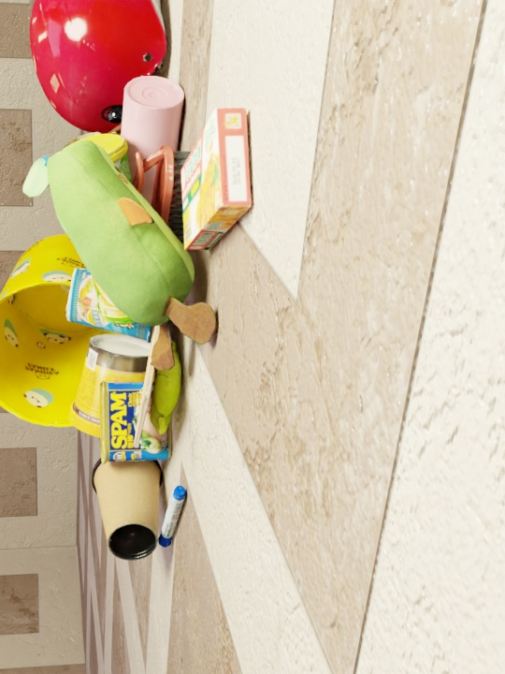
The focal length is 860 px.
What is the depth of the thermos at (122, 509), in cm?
107.3
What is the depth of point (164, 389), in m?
0.956
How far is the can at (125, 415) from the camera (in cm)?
106.1
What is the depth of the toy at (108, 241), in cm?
83.0
